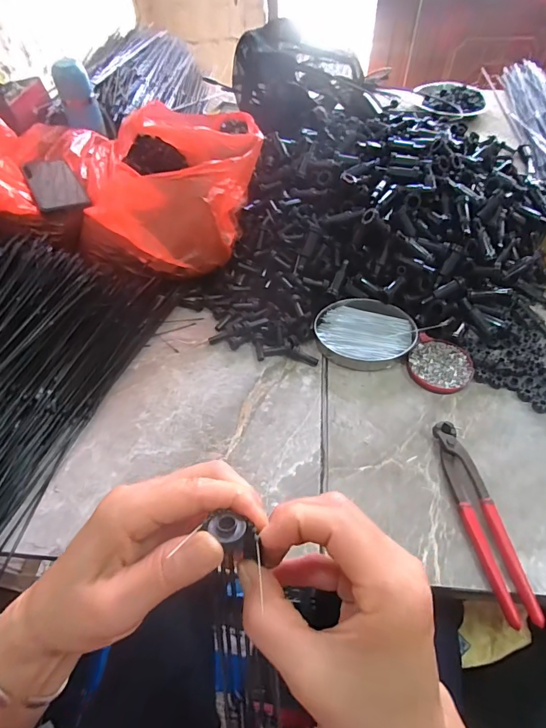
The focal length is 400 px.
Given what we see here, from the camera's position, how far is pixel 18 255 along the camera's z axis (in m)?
0.539

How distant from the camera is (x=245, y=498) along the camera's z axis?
0.206 meters

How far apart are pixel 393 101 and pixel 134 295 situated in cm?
83.0

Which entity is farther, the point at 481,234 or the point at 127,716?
the point at 481,234

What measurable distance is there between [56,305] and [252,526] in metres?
0.448

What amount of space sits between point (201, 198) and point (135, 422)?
31.0cm

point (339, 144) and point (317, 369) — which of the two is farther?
point (339, 144)

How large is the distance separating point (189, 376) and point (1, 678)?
35.9 centimetres

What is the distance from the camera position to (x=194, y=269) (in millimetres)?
604

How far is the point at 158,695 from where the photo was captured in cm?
45.8

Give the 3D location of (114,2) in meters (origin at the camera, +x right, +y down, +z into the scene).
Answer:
(-0.473, -1.078, 1.201)

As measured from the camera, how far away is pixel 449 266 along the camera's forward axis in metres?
0.567

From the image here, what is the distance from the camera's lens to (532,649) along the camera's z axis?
510mm

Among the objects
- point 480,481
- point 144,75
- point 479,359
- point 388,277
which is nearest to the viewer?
point 480,481

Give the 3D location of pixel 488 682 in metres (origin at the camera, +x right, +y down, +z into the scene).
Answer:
(0.273, 0.404, 0.509)

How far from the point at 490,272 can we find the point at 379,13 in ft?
5.189

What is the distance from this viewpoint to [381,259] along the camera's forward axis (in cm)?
59.0

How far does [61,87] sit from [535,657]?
3.782 feet

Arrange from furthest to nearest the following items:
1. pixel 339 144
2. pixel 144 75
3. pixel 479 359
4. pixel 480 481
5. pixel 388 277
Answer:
pixel 144 75 → pixel 339 144 → pixel 388 277 → pixel 479 359 → pixel 480 481

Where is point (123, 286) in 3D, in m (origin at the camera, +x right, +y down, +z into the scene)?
(-0.216, -0.111, 0.581)

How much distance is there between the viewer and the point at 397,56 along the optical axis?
164.1 centimetres

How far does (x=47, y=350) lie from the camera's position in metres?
0.499

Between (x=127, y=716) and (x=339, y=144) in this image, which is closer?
(x=127, y=716)
